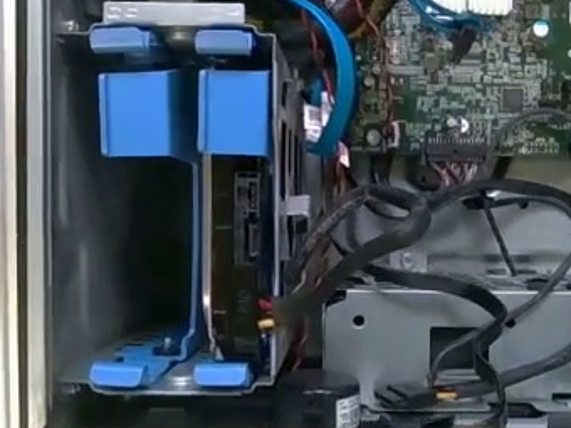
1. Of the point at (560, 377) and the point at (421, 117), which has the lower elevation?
the point at (421, 117)
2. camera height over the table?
36.0 centimeters
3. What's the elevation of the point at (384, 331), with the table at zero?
9.3 centimeters
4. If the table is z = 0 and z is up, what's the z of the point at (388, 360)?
9.4 centimeters
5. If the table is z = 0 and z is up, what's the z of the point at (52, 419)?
16.1 centimeters
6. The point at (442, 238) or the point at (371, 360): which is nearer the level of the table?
the point at (442, 238)
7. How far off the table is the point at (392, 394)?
9.5 centimeters
